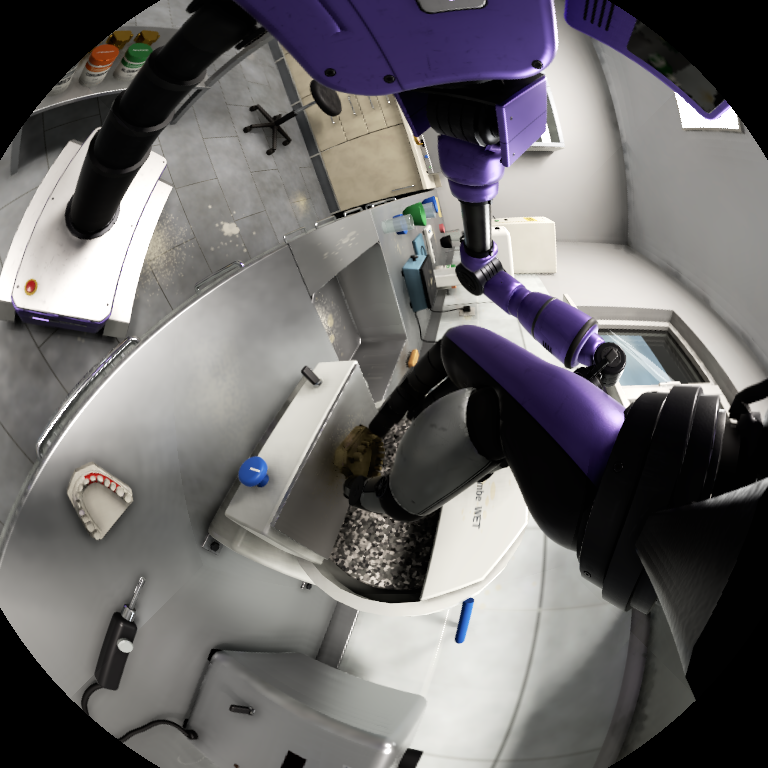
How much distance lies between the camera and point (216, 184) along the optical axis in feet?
3.194

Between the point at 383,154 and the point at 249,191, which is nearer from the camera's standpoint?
the point at 249,191

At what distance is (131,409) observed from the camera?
0.181 meters

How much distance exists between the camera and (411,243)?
1.123 m

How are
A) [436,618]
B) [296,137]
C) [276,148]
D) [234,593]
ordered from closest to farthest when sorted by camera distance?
[234,593]
[436,618]
[276,148]
[296,137]

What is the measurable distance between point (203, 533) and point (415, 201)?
5.362 feet

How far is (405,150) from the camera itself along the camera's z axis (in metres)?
1.497

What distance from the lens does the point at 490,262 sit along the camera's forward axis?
67.7 centimetres

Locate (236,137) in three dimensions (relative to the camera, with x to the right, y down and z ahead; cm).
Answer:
(-92.5, -154.6, 98.0)

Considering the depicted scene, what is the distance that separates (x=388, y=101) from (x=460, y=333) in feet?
7.512

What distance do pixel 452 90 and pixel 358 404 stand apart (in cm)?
49.3

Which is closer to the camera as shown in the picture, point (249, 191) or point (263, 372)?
point (263, 372)

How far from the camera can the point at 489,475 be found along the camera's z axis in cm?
21.4

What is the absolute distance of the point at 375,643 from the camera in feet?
1.294

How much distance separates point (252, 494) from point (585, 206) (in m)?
3.186

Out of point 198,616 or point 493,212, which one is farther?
point 493,212

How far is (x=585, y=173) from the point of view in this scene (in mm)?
1466

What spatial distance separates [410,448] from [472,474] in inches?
1.43

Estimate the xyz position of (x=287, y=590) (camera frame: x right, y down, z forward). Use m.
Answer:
(-0.171, 0.367, 0.355)

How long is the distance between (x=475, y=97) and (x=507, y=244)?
942mm

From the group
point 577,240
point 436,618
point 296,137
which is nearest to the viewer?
point 436,618

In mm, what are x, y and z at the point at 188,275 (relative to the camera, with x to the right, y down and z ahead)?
(-916, -509, 949)

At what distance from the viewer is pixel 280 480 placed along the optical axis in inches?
8.99
